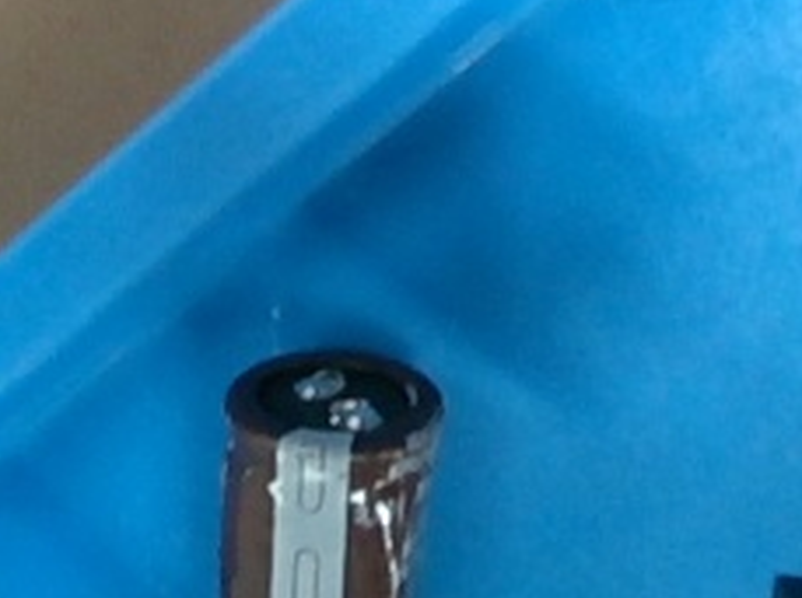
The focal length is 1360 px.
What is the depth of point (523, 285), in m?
0.193
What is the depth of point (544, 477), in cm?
20.1
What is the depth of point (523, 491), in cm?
20.2
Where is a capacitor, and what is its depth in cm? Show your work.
Position in the image: (330, 589)
Endpoints: (222, 585), (411, 595)
Span in pixels = sqrt((411 - 222)**2 + (595 - 585)**2) = 189 px
True span ~ 2.5 cm
Distance = focal length * true span / span in pixels = 1360 * 2.5 / 189 = 18.0 cm
